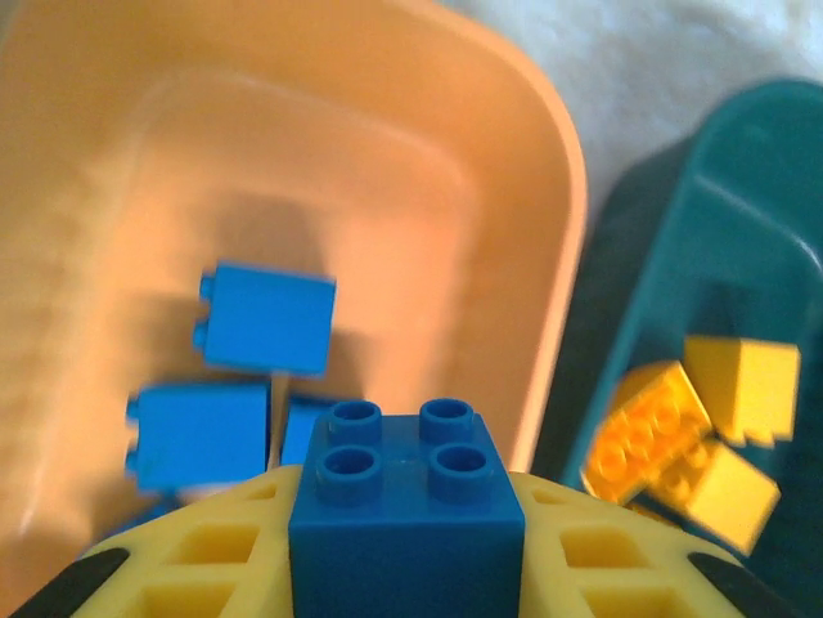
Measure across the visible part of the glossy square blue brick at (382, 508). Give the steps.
Physical span ≈ 3.0 cm
Edge pixels: (293, 508), (521, 508)
Span in pixels = 521 - 293 = 228 px
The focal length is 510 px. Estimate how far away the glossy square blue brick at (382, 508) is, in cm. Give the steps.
Depth = focal length × physical span / span in pixels = 510 × 3.0 / 228 = 6.7 cm
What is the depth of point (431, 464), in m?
0.070
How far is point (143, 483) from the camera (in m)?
0.155
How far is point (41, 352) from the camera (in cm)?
16.5
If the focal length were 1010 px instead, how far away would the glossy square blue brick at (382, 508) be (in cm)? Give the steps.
Depth = focal length × physical span / span in pixels = 1010 × 3.0 / 228 = 13.3 cm
